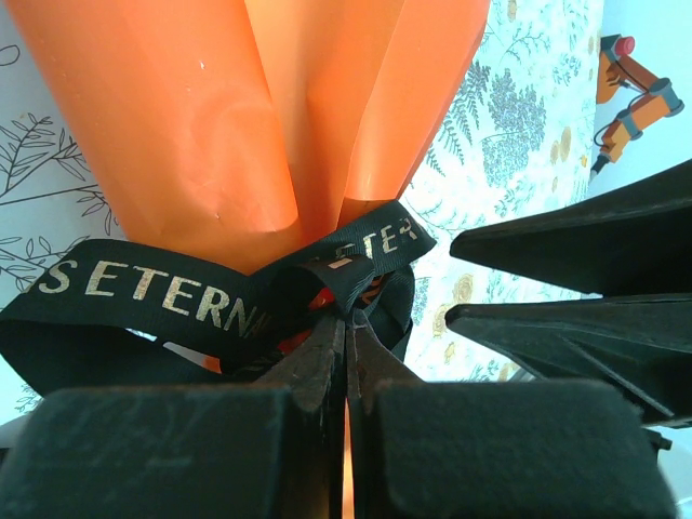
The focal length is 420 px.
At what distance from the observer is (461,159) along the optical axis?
0.34 metres

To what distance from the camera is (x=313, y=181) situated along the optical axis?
0.15 metres

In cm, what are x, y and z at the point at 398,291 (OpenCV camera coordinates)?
(2.2, 1.2, 16.9)

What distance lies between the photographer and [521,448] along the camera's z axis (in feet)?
0.10

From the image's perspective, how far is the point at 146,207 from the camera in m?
0.11

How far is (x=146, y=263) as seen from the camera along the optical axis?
108mm

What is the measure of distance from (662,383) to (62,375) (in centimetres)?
18.6

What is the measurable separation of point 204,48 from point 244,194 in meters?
0.04

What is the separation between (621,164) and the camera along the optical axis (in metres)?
0.65

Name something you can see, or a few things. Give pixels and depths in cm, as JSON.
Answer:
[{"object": "black ribbon", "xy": [162, 292], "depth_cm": 10.8}]

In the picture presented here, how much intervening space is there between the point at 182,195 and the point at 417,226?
3.65 inches

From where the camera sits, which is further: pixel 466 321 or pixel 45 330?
pixel 466 321

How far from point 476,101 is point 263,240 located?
284mm

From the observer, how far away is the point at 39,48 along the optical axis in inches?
3.51

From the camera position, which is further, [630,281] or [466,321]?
[630,281]

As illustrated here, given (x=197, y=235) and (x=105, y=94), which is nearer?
(x=105, y=94)

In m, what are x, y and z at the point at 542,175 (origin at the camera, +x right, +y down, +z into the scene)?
(0.227, -0.096, 0.477)

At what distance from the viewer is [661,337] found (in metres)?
0.12
